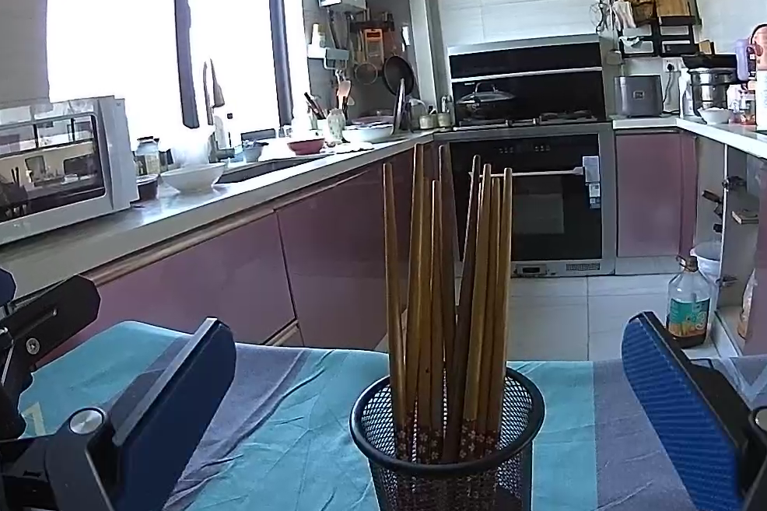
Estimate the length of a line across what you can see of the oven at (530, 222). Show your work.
Actual size ≈ 76.2 cm
Endpoints: (527, 126), (533, 275)
Size in the image = √((533 - 527)² + (275 - 126)²) = 149 px
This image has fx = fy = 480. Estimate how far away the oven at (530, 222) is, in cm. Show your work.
Depth = focal length · actual size / size in the image = 480 · 76.2 / 149 = 245.5 cm
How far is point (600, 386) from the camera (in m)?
0.326
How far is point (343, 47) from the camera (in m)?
2.574
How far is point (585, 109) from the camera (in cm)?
250.6
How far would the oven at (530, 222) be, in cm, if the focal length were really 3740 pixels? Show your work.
Depth = focal length · actual size / size in the image = 3740 · 76.2 / 149 = 1912.7 cm
